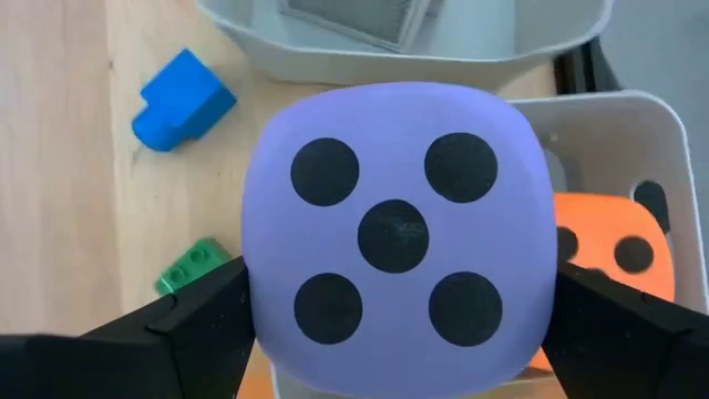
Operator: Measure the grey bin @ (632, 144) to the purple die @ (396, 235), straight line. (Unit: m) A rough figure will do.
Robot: about 0.18 metres
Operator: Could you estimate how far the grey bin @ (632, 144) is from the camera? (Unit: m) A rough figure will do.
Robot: about 0.19 metres
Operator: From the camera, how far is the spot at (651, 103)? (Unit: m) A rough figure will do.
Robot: about 0.17 metres
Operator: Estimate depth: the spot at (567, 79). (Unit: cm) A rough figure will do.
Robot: about 24 centimetres
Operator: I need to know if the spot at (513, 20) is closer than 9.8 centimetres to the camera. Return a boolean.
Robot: false
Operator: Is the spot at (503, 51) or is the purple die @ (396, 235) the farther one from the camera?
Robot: the spot at (503, 51)
